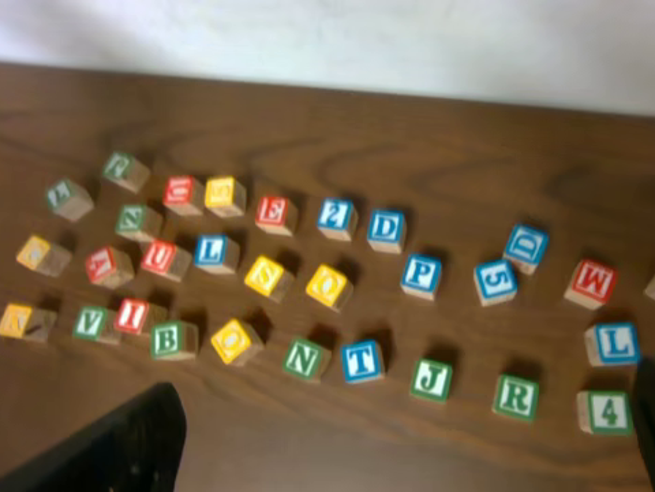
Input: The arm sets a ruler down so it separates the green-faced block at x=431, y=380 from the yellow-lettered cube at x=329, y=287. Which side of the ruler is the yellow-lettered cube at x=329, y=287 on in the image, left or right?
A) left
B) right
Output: A) left
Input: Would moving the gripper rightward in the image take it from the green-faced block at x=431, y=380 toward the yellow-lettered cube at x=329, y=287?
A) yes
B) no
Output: B) no
